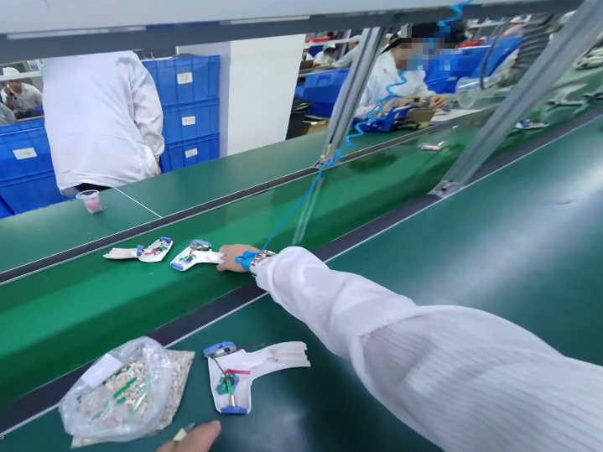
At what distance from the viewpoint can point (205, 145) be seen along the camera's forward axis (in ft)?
6.512

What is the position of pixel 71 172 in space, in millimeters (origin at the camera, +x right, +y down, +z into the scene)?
(-861, -307, 821)

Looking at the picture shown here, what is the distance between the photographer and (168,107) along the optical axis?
1.549 metres

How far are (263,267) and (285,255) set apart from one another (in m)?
0.040

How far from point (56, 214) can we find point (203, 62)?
1592 mm

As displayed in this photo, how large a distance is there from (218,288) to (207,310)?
6.6 centimetres

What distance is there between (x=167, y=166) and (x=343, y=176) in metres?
1.280

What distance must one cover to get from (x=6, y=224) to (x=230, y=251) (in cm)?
73.9

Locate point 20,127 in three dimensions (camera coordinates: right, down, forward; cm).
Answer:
(-159.5, -84.1, 112.8)

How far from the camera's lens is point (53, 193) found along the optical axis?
1203 millimetres

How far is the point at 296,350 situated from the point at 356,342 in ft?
0.529

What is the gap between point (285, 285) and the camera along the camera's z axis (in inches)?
14.39

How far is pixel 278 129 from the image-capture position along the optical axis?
2.621m

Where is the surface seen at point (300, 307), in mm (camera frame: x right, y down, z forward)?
(0, 127, 338)

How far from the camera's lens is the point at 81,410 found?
0.213m

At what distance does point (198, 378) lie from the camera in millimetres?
324

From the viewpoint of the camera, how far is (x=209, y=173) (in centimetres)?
132.7

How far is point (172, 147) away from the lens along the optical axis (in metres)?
1.743
